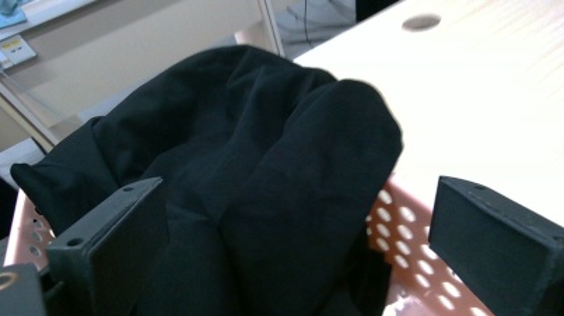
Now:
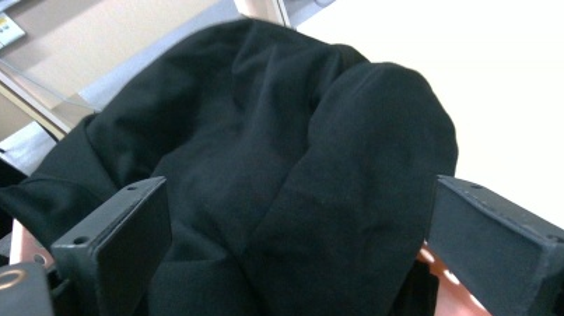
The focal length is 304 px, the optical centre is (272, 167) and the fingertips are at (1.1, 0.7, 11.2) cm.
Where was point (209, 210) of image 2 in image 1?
[195, 192]
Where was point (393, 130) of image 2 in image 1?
[349, 126]
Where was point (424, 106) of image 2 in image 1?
[374, 111]
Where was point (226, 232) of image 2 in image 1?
[208, 206]
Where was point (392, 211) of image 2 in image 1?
[344, 186]
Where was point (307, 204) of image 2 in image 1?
[276, 176]
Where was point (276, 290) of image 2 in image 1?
[246, 248]
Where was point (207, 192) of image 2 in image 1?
[196, 179]
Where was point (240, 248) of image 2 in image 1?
[218, 215]
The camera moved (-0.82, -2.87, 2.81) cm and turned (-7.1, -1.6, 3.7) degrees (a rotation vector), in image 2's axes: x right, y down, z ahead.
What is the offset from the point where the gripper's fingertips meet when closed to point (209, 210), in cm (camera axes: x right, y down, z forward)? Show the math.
In image 1: (195, 192)
Lens distortion: small
Without the rotation = (195, 192) rotated by (7.1, 1.6, -3.7) degrees = (205, 159)
Disparity in y = 159 - 210 = -51 px
Pixels from centre = 159 - 167 = -8 px
Depth = (focal length * move down - pixels from centre * move ahead) / disparity = (304 * (-2.87) - (-8) * 2.81) / (-51) = (-872.48 - (-22.48)) / (-51) = -850 / (-51) = 16.7 cm
Right of the camera = (x - centre x) * depth / focal length = (209 - 272) * 16.7 / 304 = -3.5 cm
Down from the camera = (y - centre y) * depth / focal length = (210 - 167) * 16.7 / 304 = 2.4 cm
From the fingertips = (right, down, depth) - fingertips = (-3.5, 2.4, 16.7) - (1.1, 0.7, 11.2) = (-4.6, 1.7, 5.5) cm
Is that point where the fingertips would close? no
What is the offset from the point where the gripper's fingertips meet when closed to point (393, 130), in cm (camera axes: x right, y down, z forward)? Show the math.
In image 1: (349, 126)
Lens distortion: small
Without the rotation = (349, 126) rotated by (7.1, 1.6, -3.7) degrees = (356, 81)
Disparity in y = 81 - 130 = -49 px
Pixels from centre = 81 - 167 = -86 px
Depth = (focal length * move down - pixels from centre * move ahead) / disparity = (304 * (-2.87) - (-86) * 2.81) / (-49) = (-872.48 - (-241.66)) / (-49) = -630.82 / (-49) = 12.9 cm
Right of the camera = (x - centre x) * depth / focal length = (393 - 272) * 12.9 / 304 = 5.1 cm
Down from the camera = (y - centre y) * depth / focal length = (130 - 167) * 12.9 / 304 = -1.6 cm
From the fingertips = (right, down, depth) - fingertips = (5.1, -1.6, 12.9) - (1.1, 0.7, 11.2) = (4.0, -2.3, 1.7) cm
Is that point where the fingertips would close? no
